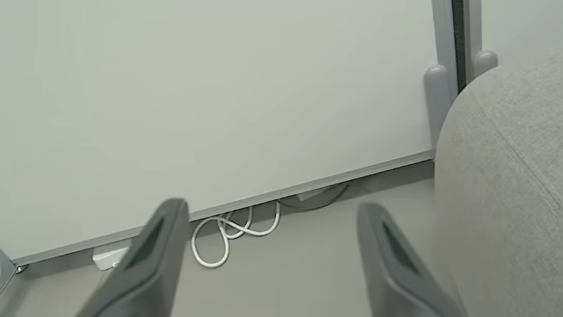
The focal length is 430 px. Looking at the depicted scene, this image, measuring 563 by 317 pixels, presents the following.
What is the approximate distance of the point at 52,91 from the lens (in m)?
0.724

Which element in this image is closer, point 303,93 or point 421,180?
point 303,93

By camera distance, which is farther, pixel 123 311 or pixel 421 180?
pixel 421 180

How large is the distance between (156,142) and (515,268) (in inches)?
24.83

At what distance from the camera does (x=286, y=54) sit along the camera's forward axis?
70.6 centimetres

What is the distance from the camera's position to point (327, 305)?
67.7 centimetres

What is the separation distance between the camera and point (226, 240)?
88.1cm

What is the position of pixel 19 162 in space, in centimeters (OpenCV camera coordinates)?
(-49.1, 0.8, 79.1)

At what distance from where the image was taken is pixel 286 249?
2.668ft

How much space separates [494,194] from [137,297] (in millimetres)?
331

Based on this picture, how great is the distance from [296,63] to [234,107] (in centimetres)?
13.0

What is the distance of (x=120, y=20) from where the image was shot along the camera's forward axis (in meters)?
0.669

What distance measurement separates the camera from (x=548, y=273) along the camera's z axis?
26.4cm

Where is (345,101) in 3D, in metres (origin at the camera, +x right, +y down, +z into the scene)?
(0.111, -0.098, 0.755)

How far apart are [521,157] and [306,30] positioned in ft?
1.432

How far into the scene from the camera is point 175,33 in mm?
684

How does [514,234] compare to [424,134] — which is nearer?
[514,234]

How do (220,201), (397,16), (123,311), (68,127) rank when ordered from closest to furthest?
(123,311), (397,16), (68,127), (220,201)

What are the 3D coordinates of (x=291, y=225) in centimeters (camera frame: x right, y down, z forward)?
(1.9, 13.7, 86.9)

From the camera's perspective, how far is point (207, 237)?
2.992 feet

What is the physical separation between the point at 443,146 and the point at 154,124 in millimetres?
496

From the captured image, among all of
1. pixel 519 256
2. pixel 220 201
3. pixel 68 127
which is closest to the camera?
pixel 519 256

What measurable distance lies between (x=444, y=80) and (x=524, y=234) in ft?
1.607
